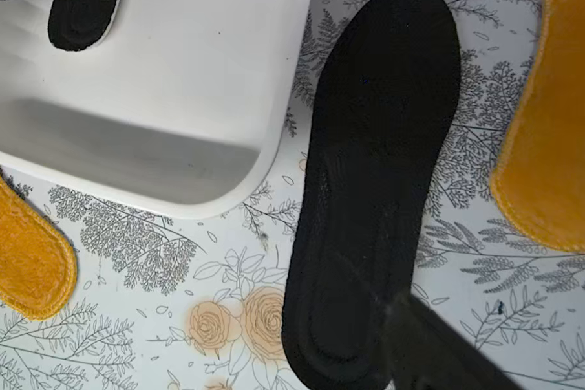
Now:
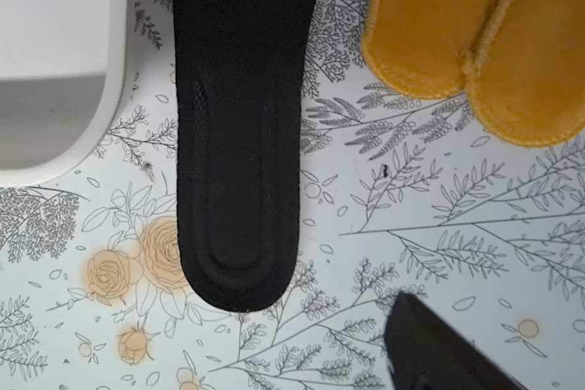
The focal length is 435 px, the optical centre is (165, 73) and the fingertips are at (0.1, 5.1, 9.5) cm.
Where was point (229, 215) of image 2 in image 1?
[334, 304]
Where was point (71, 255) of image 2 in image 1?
[179, 296]
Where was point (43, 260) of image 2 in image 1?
[154, 293]
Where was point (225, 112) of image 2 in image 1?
[347, 208]
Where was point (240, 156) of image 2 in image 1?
[354, 251]
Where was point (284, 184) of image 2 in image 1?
[393, 290]
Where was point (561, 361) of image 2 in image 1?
out of view
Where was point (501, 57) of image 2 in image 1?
out of view
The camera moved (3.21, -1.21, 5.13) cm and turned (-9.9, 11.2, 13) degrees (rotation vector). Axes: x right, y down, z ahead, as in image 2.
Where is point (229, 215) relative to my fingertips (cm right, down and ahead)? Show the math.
In image 1: (334, 304)
Lens distortion: small
With the camera's turn undone = (334, 304) rotated by (9.9, -11.2, -13) degrees = (268, 176)
Parallax in x = 268 - 229 = 39 px
Pixels from centre = 268 - 165 = 103 px
Depth = (focal length * move right - pixels from centre * move ahead) / parallax = (435 * 3.21 - 103 * 5.13) / 39 = (1396.35 - 528.39) / 39 = 867.96 / 39 = 22.3 cm
Right of the camera ~ 3.3 cm
Down from the camera ~ 6.8 cm
From the fingertips = (right, down, depth) - fingertips = (3.3, 6.8, 22.3) - (0.1, 5.1, 9.5) = (3.2, 1.7, 12.8) cm
Is that point where the fingertips would close? no
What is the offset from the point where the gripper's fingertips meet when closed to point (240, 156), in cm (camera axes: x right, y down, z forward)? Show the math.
In image 1: (354, 251)
Lens distortion: small
With the camera's turn undone = (354, 251) rotated by (9.9, -11.2, -13) degrees = (277, 128)
Parallax in x = 277 - 240 = 37 px
Pixels from centre = 277 - 165 = 112 px
Depth = (focal length * move right - pixels from centre * move ahead) / parallax = (435 * 3.21 - 112 * 5.13) / 37 = (1396.35 - 574.56) / 37 = 821.79 / 37 = 22.2 cm
Right of the camera ~ 3.8 cm
Down from the camera ~ 4.0 cm
From the fingertips = (right, down, depth) - fingertips = (3.8, 4.0, 22.2) - (0.1, 5.1, 9.5) = (3.7, -1.1, 12.7) cm
Is that point where the fingertips would close? no
